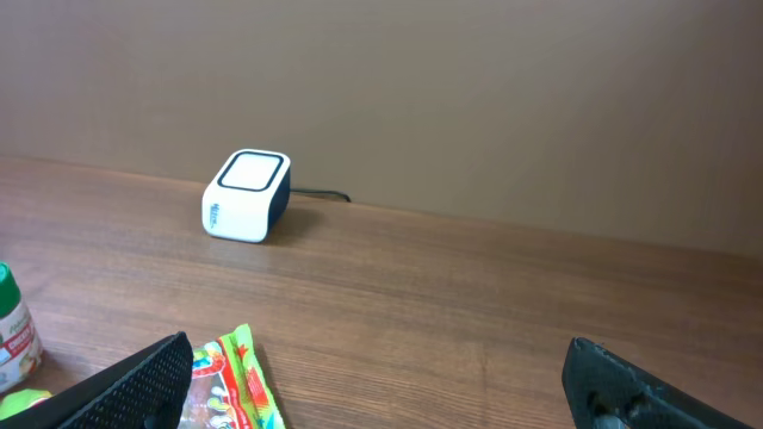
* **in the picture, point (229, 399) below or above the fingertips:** below
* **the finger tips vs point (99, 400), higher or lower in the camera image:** higher
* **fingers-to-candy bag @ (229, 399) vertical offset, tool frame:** down by 15.0 centimeters
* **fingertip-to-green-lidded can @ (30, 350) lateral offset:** left by 26.8 centimeters
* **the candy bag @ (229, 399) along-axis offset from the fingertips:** 11.0 centimeters
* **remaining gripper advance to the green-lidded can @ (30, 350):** 15.0 centimeters
